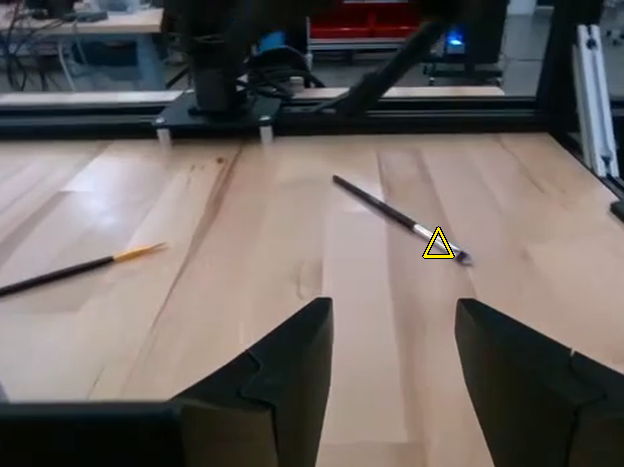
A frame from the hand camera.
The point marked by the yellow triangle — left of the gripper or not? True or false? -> false
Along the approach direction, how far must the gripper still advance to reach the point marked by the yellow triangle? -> The axial distance from the jaws to the point marked by the yellow triangle is 7.4in.
